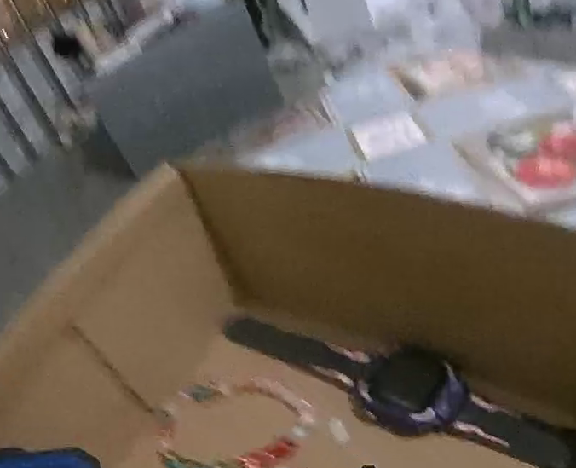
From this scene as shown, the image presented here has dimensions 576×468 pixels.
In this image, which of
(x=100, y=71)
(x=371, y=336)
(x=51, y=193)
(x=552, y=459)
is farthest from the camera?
(x=51, y=193)

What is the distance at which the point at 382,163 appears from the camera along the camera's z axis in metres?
0.427

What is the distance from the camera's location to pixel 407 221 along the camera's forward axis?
0.214m

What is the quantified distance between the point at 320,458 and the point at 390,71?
452 millimetres

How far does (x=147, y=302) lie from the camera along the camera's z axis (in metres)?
0.291

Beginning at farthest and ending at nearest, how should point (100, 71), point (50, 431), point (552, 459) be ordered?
1. point (100, 71)
2. point (50, 431)
3. point (552, 459)

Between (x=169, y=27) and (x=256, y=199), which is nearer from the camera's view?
(x=256, y=199)

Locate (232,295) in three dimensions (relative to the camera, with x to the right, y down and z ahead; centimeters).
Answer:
(-3.7, 4.0, 34.5)

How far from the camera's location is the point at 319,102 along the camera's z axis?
55.4cm

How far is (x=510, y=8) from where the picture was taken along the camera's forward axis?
1.825m

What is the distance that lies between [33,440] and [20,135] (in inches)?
96.97

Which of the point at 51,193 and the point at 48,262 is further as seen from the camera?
the point at 51,193

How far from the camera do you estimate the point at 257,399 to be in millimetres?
287

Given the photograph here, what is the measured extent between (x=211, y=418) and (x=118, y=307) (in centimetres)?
8.4

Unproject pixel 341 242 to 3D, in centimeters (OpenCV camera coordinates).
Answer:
(2.5, 0.4, 25.0)

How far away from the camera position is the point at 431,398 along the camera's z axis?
0.235 m

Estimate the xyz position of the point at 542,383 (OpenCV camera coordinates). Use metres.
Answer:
(0.117, 0.064, 0.213)

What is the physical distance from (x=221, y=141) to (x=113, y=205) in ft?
1.329

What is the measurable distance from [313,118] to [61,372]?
1.205 ft

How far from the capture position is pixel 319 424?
0.851 ft

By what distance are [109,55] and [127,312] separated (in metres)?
1.462

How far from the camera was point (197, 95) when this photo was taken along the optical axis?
1622mm

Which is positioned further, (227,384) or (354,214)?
(227,384)
